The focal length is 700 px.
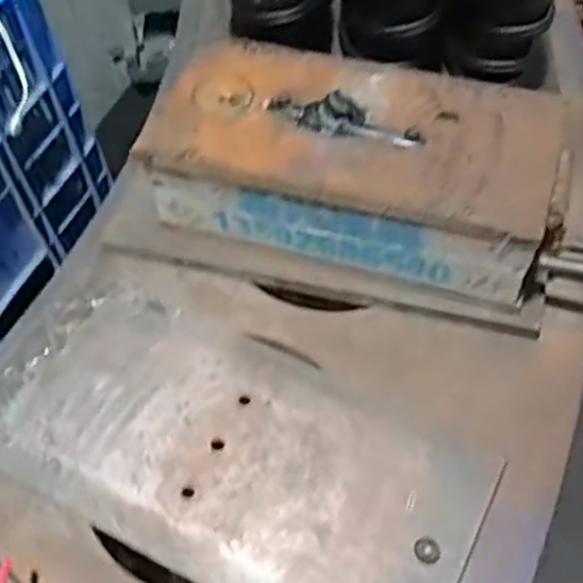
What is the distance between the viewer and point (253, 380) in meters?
0.652

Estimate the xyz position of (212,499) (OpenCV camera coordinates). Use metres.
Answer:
(-0.067, 0.177, 0.589)

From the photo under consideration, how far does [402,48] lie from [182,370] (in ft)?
1.419

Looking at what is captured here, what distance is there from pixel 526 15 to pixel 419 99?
211 mm

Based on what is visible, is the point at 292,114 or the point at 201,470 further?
the point at 292,114

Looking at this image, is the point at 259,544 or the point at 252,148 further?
the point at 252,148

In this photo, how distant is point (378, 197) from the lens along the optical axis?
635 millimetres

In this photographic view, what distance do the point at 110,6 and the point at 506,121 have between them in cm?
96.0

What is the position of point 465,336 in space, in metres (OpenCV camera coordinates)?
(0.174, 0.045, 0.697)

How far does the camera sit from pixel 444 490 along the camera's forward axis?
602 millimetres

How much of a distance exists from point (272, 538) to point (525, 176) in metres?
0.389

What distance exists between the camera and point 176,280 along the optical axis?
743 mm

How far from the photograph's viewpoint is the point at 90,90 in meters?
1.240

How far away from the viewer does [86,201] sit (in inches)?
37.99

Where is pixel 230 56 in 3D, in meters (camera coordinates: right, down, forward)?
(-0.063, -0.241, 0.744)

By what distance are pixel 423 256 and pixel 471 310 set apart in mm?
80

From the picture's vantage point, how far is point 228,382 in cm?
65.1

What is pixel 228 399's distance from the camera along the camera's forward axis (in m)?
0.642

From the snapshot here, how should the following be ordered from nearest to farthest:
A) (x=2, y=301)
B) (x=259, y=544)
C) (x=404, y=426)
1. (x=259, y=544)
2. (x=404, y=426)
3. (x=2, y=301)

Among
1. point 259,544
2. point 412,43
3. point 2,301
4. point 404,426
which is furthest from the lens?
point 2,301

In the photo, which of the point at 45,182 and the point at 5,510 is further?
the point at 45,182

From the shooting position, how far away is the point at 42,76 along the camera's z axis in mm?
825

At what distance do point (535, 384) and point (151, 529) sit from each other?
382mm
